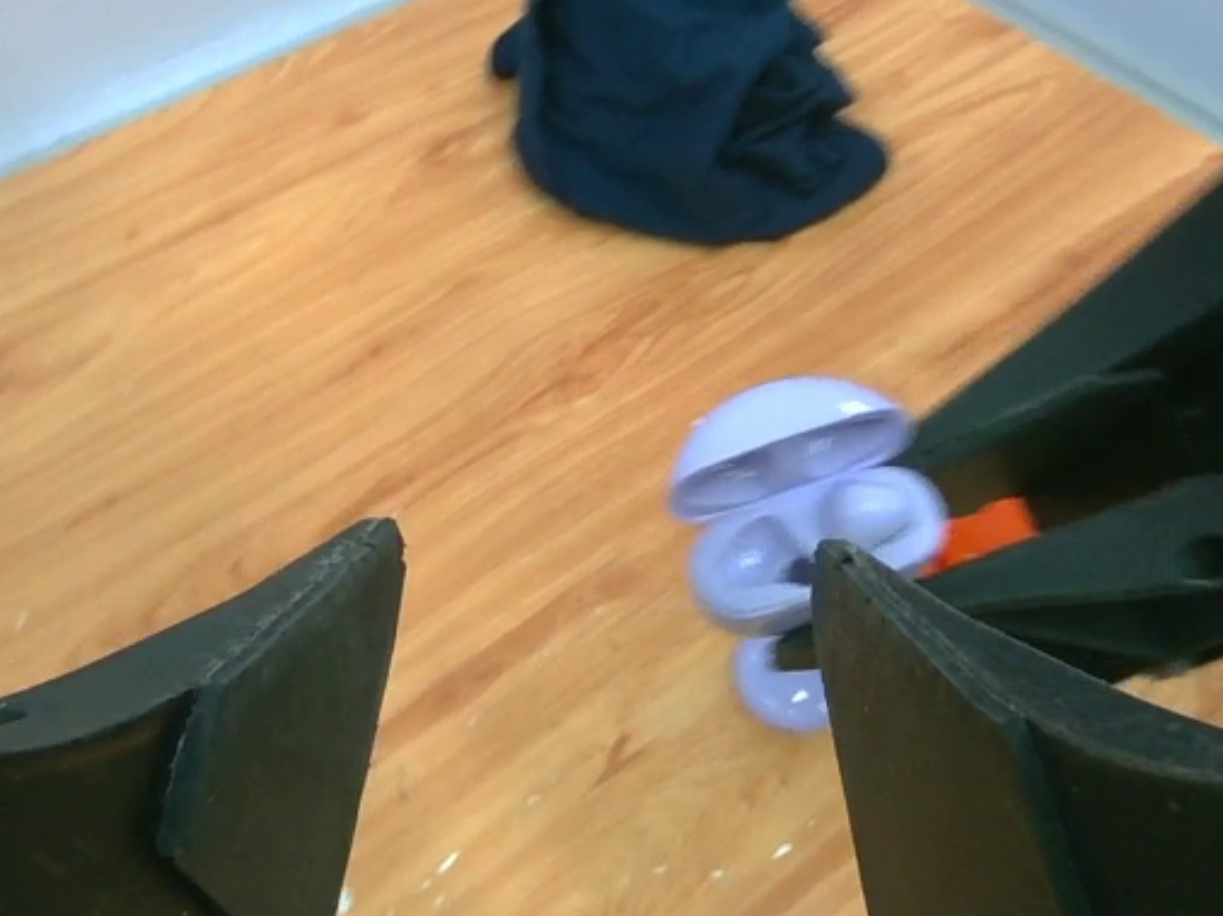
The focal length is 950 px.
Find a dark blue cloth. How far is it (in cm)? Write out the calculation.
Location: (682, 102)
Edges: (529, 173), (805, 22)
Size in pixels = sqrt((805 - 529)**2 + (173 - 22)**2) = 315 px
Physical size ~ 17.1 cm
Depth = focal length * physical size / size in pixels = 950 * 17.1 / 315 = 51.6 cm
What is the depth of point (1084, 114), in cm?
58.0
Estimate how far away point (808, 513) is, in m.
0.177
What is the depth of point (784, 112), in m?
0.515
